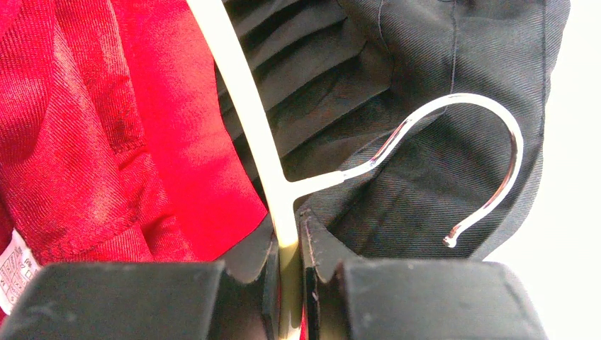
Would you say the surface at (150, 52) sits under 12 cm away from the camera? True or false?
False.

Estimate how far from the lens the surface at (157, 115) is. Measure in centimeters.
Maybe 16.6 cm.

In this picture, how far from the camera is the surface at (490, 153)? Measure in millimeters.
Around 148 mm.

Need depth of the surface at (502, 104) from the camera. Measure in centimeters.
Roughly 14.8 cm.

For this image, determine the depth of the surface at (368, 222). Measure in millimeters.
About 175 mm from the camera.

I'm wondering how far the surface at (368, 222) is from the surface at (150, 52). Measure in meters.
0.153 m

